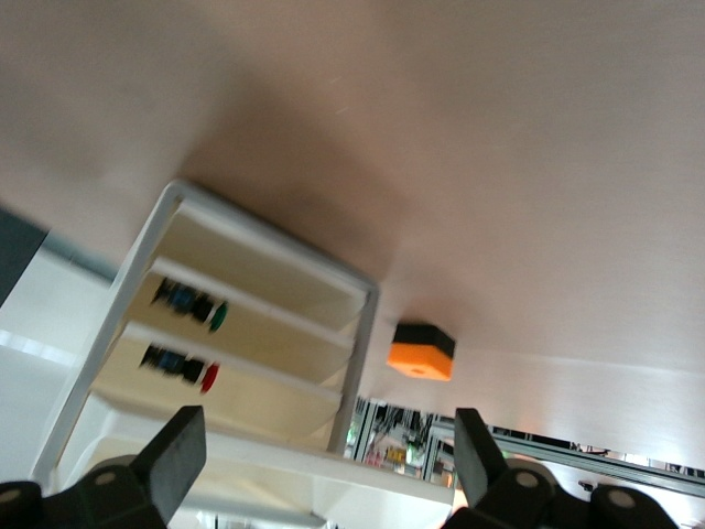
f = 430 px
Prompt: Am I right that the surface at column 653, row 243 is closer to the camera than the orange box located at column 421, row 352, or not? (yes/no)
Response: yes

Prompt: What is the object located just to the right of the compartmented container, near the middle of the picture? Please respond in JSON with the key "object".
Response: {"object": "orange and black block"}

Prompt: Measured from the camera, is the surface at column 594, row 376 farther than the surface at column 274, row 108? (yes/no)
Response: yes

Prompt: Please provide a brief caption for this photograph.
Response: Gripper view of a tabletop workspace

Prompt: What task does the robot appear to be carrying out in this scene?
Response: The robot appears to be sorting or picking small parts at a compartmented container.

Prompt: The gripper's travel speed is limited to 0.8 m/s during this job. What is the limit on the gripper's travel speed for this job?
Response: The gripper's travel speed is limited to 0.8 m/s.

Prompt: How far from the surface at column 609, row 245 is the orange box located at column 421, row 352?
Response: Just about 34.2 cm.

